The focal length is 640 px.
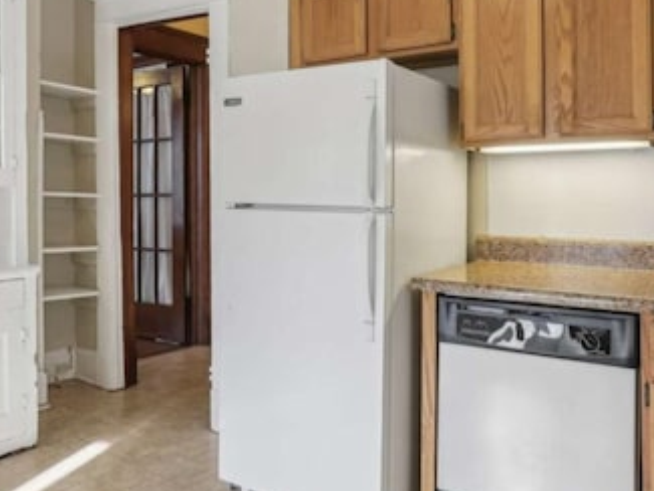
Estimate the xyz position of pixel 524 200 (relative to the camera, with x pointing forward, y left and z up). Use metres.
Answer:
(2.79, -0.86, 0.20)

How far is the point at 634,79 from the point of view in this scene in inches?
87.1

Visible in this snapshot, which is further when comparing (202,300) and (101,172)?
(202,300)

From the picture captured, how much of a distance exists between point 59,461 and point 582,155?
2.66 metres

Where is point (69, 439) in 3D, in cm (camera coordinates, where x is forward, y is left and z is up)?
(327, 126, -94)

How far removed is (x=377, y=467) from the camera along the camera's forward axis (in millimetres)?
2314

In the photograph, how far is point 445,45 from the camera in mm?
2615

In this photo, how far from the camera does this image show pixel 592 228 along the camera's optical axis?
104 inches

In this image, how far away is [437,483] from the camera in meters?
2.37

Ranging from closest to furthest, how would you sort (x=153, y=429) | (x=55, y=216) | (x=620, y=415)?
(x=620, y=415) → (x=153, y=429) → (x=55, y=216)

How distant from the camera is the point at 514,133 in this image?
8.06 ft

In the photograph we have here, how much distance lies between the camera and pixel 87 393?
3.98 meters

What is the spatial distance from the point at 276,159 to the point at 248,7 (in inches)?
46.7

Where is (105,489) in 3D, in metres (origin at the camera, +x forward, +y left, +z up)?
(2.76, 0.91, -0.99)

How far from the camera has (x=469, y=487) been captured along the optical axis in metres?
2.31

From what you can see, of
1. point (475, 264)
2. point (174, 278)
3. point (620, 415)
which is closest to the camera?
point (620, 415)

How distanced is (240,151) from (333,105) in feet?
1.56

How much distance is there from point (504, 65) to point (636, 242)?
87cm

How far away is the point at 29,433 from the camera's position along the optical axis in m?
3.11

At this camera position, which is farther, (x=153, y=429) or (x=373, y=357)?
(x=153, y=429)

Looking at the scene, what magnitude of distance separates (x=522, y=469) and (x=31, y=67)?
3.11 m

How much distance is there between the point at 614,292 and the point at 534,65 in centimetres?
91

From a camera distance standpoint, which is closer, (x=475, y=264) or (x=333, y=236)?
(x=333, y=236)
